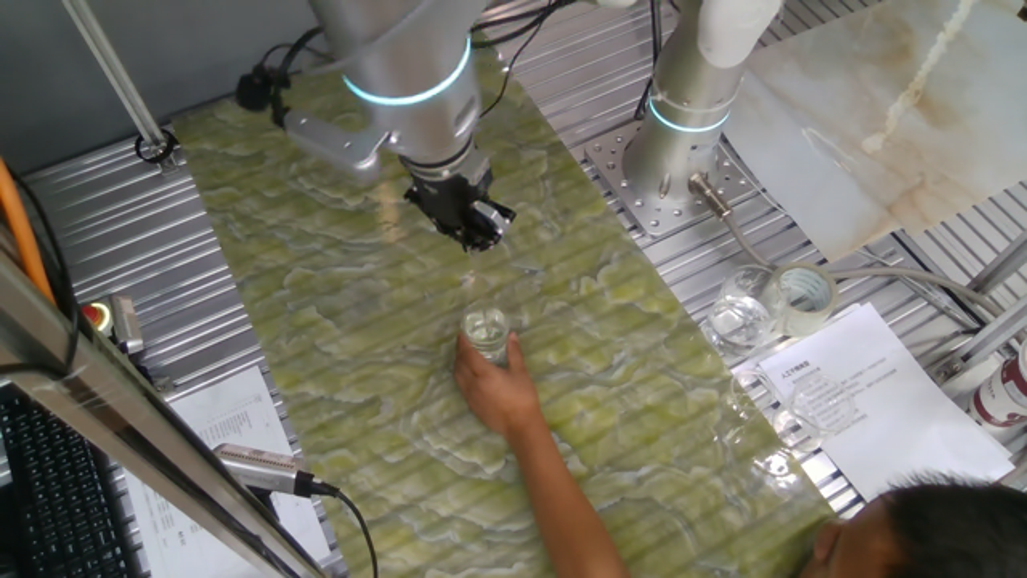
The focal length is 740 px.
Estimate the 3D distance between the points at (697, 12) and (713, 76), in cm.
11.3
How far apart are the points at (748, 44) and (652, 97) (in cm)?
17.5
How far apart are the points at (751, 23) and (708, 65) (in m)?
0.078
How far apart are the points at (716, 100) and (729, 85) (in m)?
0.026
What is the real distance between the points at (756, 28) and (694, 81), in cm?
10.8
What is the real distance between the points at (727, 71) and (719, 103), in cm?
6.3
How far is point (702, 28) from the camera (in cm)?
94.5
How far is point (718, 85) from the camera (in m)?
1.039
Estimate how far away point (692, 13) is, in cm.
94.7
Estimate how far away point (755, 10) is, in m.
0.930
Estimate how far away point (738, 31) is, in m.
0.952
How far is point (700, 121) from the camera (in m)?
1.097
